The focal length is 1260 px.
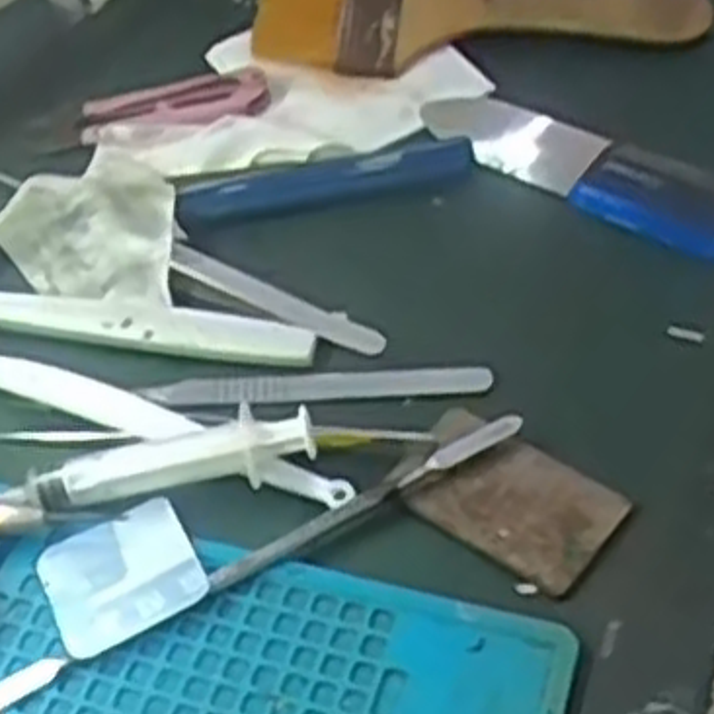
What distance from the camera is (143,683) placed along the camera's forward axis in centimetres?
32.2

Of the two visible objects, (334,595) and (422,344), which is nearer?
(334,595)

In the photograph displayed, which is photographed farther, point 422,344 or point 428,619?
point 422,344

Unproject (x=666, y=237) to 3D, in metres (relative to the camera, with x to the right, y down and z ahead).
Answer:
(0.100, -0.038, 0.415)

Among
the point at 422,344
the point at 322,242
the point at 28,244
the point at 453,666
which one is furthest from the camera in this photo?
the point at 422,344

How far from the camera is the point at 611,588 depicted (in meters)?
0.33

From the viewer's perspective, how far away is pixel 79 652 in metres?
0.33

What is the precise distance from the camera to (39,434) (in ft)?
1.23

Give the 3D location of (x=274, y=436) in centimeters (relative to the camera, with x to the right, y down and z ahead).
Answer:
(-2.3, 2.2, 34.9)

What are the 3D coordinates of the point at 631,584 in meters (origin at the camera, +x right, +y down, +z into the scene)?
(0.073, 0.060, 0.333)

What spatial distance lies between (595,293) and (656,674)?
169 mm

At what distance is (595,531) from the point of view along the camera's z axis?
13.43 inches

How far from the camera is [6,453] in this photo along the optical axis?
1.234 feet

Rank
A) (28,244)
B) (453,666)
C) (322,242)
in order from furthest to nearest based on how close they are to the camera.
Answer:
(322,242), (28,244), (453,666)

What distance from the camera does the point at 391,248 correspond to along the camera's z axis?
471 millimetres

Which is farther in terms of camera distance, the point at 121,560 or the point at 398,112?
the point at 398,112

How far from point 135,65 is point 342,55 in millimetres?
94

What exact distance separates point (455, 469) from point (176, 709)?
10.3 cm

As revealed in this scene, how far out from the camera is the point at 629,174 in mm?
435

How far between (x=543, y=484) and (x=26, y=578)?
146mm

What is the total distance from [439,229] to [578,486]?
0.512 feet

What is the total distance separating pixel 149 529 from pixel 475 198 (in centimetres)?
18.0

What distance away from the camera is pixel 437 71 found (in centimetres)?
48.4
